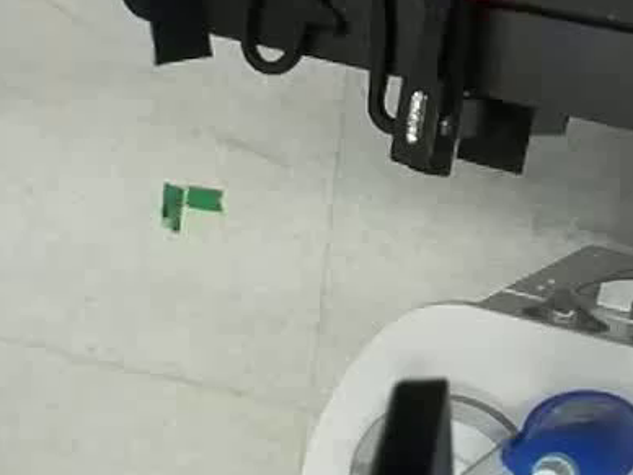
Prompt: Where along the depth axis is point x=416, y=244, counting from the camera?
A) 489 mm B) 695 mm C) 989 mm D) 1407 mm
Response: D)

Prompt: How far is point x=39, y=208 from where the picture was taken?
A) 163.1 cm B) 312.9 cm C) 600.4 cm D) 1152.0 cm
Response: A)

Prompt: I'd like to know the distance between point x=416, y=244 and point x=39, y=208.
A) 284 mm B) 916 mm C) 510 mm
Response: C)

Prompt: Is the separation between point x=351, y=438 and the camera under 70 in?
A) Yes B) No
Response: A)

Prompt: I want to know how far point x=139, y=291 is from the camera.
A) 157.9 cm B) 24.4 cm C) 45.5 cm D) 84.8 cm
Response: A)

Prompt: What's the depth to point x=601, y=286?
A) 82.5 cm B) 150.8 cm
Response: A)

